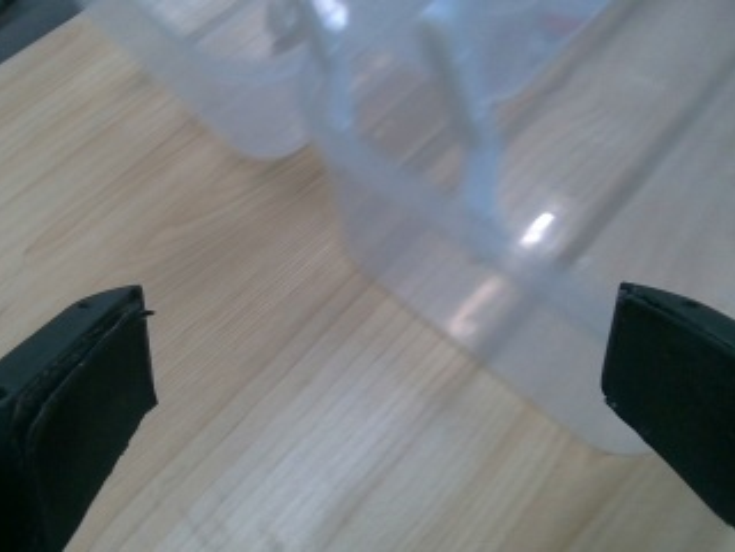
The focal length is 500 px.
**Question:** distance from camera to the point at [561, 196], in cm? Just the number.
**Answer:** 27.7

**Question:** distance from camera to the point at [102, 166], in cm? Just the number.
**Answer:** 29.5

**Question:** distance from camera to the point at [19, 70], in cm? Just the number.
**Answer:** 34.5

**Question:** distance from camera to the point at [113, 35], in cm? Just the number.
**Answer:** 35.8

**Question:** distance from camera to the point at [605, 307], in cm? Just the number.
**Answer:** 24.6

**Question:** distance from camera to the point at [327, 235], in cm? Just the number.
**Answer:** 26.6

